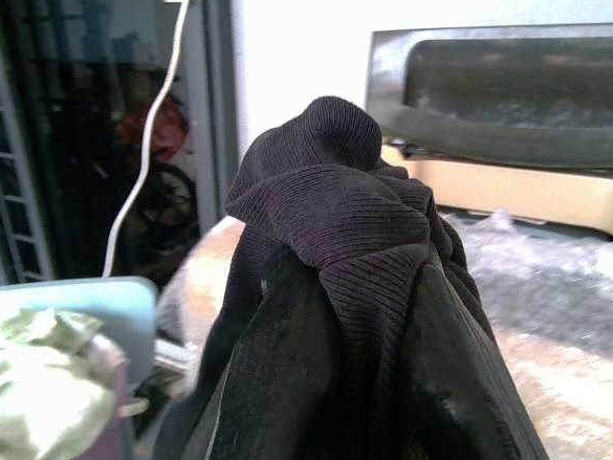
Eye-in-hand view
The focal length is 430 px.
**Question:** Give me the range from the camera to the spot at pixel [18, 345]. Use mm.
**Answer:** about 530 millimeters

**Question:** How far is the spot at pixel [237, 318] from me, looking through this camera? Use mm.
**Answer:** about 109 millimeters

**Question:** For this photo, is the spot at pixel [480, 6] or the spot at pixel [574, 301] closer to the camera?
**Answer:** the spot at pixel [574, 301]

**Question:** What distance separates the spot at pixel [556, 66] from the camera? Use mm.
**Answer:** about 461 millimeters

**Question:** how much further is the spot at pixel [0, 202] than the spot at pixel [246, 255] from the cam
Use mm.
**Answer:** about 1220 millimeters

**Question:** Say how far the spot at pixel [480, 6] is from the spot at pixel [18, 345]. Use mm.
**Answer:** about 764 millimeters

